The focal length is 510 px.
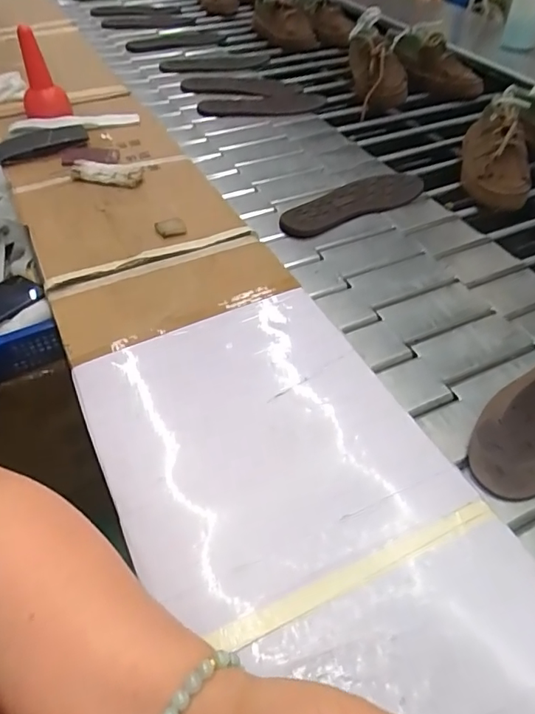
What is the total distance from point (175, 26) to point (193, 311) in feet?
3.863

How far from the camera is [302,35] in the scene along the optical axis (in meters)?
1.311

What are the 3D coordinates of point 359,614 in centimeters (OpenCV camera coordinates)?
(5.7, 16.1, 31.6)

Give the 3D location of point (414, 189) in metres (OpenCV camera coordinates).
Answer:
(0.223, -0.255, 0.773)

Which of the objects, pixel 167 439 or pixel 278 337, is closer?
pixel 167 439

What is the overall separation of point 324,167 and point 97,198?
376 mm

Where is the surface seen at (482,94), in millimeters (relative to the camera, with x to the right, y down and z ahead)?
(425, -519, 1003)

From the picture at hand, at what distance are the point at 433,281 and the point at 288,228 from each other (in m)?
0.209

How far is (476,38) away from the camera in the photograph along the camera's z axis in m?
1.400

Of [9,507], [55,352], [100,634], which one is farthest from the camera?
[55,352]

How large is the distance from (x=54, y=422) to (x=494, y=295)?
2.275ft

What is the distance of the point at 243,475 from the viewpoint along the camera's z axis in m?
0.399

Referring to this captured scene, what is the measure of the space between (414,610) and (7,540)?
0.243 m

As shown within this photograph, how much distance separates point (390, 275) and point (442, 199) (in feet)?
0.720

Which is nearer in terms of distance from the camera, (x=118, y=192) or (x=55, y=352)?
(x=118, y=192)

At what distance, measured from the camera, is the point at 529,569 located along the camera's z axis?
1.119 ft

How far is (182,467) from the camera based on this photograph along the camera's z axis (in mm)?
402

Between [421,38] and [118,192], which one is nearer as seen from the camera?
[118,192]

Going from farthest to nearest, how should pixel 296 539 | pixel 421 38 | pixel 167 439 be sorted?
pixel 421 38
pixel 167 439
pixel 296 539

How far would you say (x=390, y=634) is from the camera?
312 millimetres

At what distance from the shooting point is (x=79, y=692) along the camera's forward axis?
20.8 cm

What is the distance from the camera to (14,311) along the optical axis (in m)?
0.714

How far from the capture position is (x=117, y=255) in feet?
1.888
